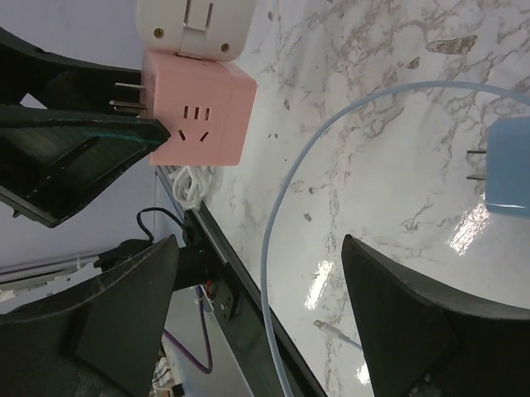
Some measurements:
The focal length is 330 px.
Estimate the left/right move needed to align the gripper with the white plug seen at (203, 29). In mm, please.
left: 32
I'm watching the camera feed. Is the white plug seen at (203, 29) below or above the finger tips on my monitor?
Above.
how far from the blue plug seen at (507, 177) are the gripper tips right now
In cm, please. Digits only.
10.7
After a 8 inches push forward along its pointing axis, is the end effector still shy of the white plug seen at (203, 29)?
No.
